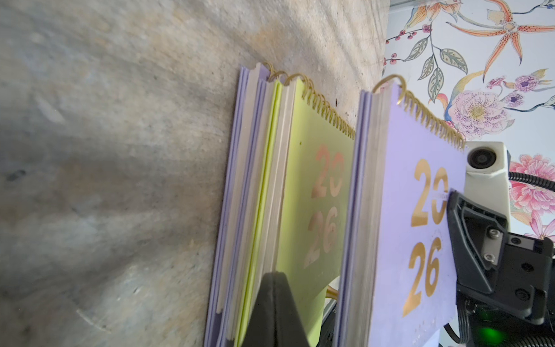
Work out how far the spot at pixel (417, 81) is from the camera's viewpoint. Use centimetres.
About 62.1 cm.
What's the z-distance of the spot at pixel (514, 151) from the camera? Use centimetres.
About 51.7 cm.
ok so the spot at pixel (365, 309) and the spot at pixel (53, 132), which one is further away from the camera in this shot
The spot at pixel (365, 309).
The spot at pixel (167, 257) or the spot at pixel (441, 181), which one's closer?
The spot at pixel (167, 257).
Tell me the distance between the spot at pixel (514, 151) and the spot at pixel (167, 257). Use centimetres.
About 74.6 cm.
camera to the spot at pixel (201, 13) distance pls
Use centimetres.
About 10.3 cm.
